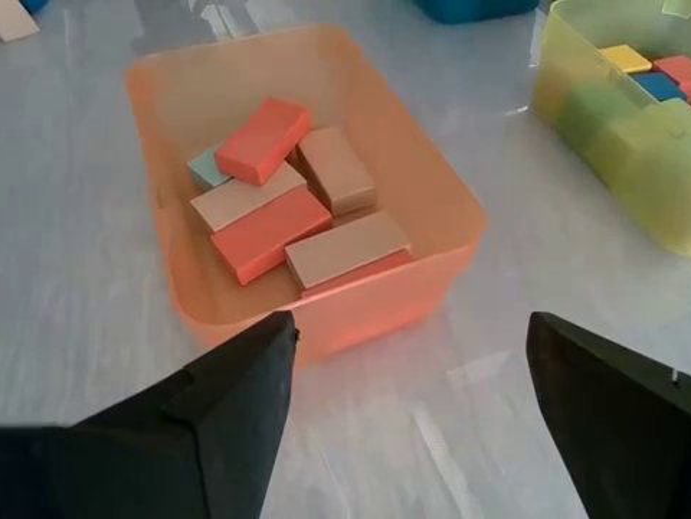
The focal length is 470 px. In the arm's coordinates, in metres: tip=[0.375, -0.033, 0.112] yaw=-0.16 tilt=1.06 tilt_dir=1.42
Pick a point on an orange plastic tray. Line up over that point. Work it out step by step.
Orange plastic tray: at (199, 87)
Spot straight below the gripper: (390, 475)
Error right in the image ≈ -0.108 m
Error up in the image ≈ 0.194 m
Image right, in the arm's axes = (cos(yaw), sin(yaw)) = (cos(-0.16), sin(-0.16)) = (0.987, -0.159)
Image up, in the arm's axes = (-sin(yaw), cos(yaw)) = (0.159, 0.987)
Move = error right * image right + error up * image up = -0.108 * (0.987, -0.159) + 0.194 * (0.159, 0.987) = (-0.076, 0.209) m
Target = tip + move = (0.375, -0.033) + (-0.076, 0.209) = (0.299, 0.176) m
Distance to move = sqrt((-0.076)^2 + 0.209^2) = 0.222 m
Lined up before moving (within 0.02 m)? 0.222 >= 0.02, so no
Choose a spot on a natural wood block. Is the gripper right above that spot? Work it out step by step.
Natural wood block: at (228, 202)
Spot straight below the gripper: (390, 475)
Error right in the image ≈ -0.086 m
Error up in the image ≈ 0.133 m
Image right, in the arm's axes = (cos(yaw), sin(yaw)) = (cos(-0.16), sin(-0.16)) = (0.987, -0.159)
Image up, in the arm's axes = (-sin(yaw), cos(yaw)) = (0.159, 0.987)
Move = error right * image right + error up * image up = -0.086 * (0.987, -0.159) + 0.133 * (0.159, 0.987) = (-0.064, 0.145) m
Target = tip + move = (0.375, -0.033) + (-0.064, 0.145) = (0.311, 0.112) m
Distance to move = sqrt((-0.064)^2 + 0.145^2) = 0.158 m
Lined up (within 0.02 m)? 0.158 >= 0.02, so no
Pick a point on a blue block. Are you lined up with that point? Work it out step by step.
Blue block: at (667, 87)
Spot straight below the gripper: (390, 475)
Error right in the image ≈ 0.194 m
Error up in the image ≈ 0.239 m
Image right, in the arm's axes = (cos(yaw), sin(yaw)) = (cos(-0.16), sin(-0.16)) = (0.987, -0.159)
Image up, in the arm's axes = (-sin(yaw), cos(yaw)) = (0.159, 0.987)
Move = error right * image right + error up * image up = 0.194 * (0.987, -0.159) + 0.239 * (0.159, 0.987) = (0.229, 0.205) m
Target = tip + move = (0.375, -0.033) + (0.229, 0.205) = (0.604, 0.172) m
Distance to move = sqrt(0.229^2 + 0.205^2) = 0.307 m
Lined up (within 0.02 m)? 0.307 >= 0.02, so no
